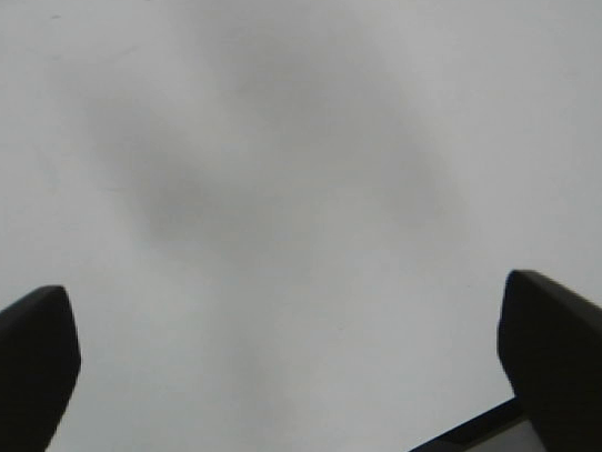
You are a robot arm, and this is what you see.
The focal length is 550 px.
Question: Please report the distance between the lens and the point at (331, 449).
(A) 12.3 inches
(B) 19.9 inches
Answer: A

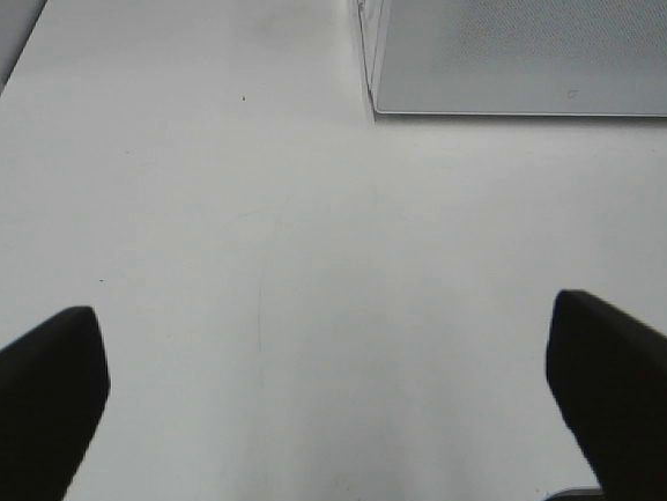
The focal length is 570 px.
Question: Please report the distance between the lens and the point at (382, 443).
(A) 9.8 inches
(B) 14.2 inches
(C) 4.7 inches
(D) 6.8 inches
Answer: B

